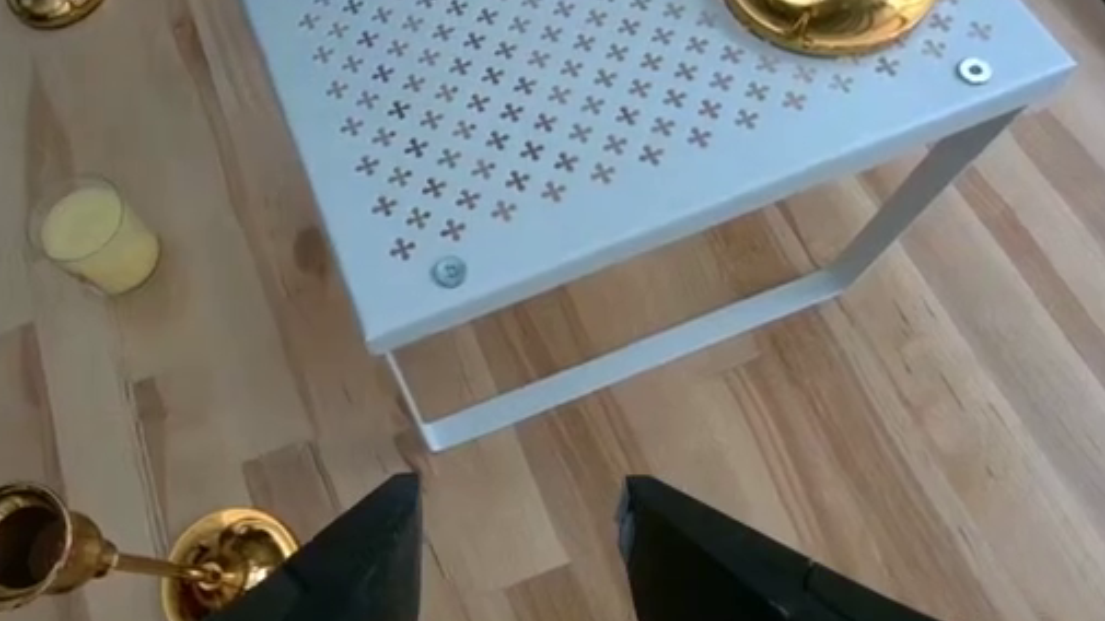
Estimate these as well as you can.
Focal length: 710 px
[request] Give the depth of the yellow candle relative to the camera. [m] A rough figure will do.
[reply] About 0.35 m.
[request] Any idea how wide the yellow candle is (m)? A rough figure will do.
[reply] About 0.06 m.
[request] From the candle holder at (31, 549), how far is the yellow candle at (99, 243) (m)? A rough figure will do.
[reply] About 0.21 m.
